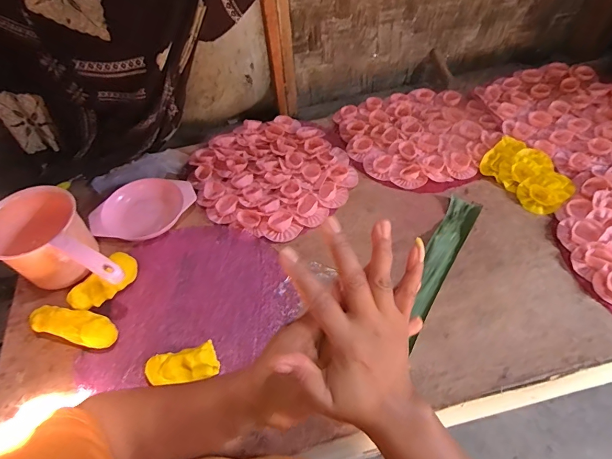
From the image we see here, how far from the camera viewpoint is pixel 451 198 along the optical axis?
737 millimetres

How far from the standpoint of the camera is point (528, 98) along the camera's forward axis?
0.89 m

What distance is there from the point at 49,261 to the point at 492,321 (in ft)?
2.24

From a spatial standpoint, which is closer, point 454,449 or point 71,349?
point 454,449

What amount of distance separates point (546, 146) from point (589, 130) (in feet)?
0.35

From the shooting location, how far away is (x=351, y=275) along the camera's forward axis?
28.1cm

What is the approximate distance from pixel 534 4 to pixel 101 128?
111.0 cm

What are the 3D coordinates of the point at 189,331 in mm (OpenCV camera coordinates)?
(-181, 159, 606)

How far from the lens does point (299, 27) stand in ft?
3.02

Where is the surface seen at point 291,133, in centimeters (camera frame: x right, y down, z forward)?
(-3.2, -21.4, 86.3)

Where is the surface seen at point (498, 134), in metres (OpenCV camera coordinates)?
(0.405, -0.201, 0.822)

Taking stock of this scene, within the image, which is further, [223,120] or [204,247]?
[223,120]

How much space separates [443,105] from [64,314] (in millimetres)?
852

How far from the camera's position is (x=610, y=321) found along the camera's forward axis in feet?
1.89

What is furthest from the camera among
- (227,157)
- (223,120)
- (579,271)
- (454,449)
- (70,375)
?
(223,120)

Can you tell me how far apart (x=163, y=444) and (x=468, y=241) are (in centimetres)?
55.6

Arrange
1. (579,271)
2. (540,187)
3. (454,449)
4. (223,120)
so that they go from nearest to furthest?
(454,449) → (579,271) → (540,187) → (223,120)

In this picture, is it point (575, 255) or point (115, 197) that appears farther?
point (115, 197)

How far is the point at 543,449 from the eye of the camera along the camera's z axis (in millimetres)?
1286

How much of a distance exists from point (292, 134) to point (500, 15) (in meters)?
0.66

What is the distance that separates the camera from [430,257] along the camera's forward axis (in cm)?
66.1

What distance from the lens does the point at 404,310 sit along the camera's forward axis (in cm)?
31.2

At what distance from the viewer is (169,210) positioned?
76.3 cm
